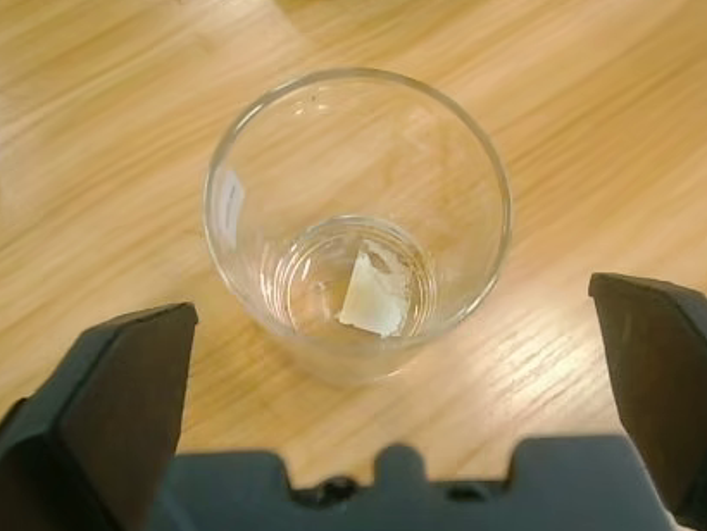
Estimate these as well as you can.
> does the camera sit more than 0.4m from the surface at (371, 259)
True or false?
false
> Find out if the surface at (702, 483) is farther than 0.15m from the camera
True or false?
false
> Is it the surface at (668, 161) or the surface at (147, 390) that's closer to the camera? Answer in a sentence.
Between the surface at (668, 161) and the surface at (147, 390), the one that comes first in depth is the surface at (147, 390).
